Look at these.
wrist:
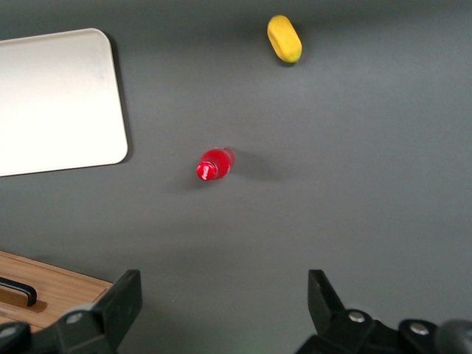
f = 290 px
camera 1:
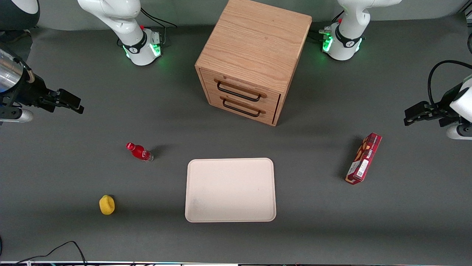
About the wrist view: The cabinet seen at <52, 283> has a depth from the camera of 60 centimeters.
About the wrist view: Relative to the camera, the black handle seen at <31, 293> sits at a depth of 53 centimeters.
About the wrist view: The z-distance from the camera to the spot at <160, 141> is 59 centimeters.
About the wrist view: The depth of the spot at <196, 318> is 65 centimeters.
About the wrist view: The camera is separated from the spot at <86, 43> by 57 centimeters.
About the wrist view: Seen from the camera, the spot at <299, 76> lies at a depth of 56 centimeters.
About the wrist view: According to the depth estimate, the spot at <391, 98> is 56 centimeters from the camera.
